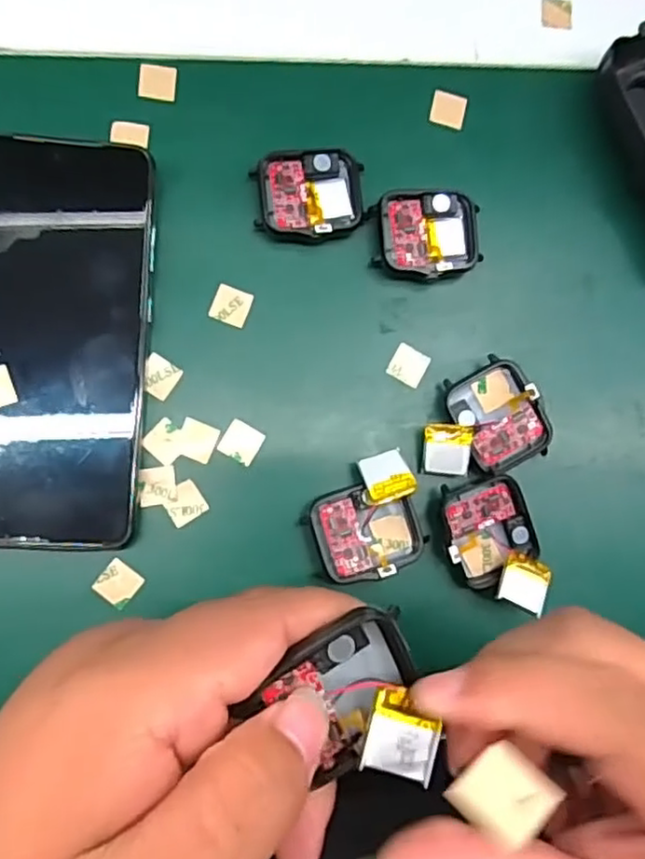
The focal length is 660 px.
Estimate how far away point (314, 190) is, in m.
0.282
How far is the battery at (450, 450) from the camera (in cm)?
28.1
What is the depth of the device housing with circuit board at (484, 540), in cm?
28.1
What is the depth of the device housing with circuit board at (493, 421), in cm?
28.8
